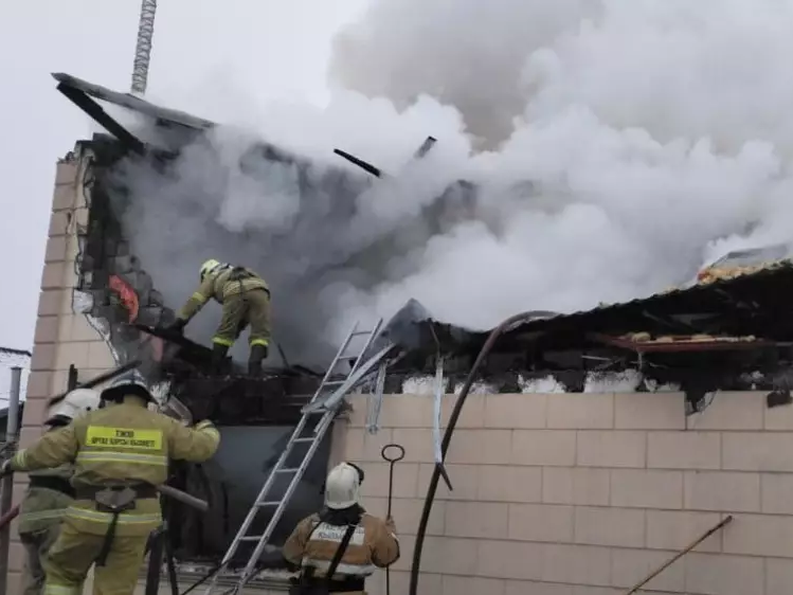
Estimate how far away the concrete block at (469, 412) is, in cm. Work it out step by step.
Endpoints: (472, 393), (472, 428)
Physical span ≈ 22.6 cm
Apparent span = 428 - 393 = 35 px
Focal length ≈ 950 px
Distance from the camera = focal length * physical span / apparent span = 950 * 22.6 / 35 = 613.4 cm
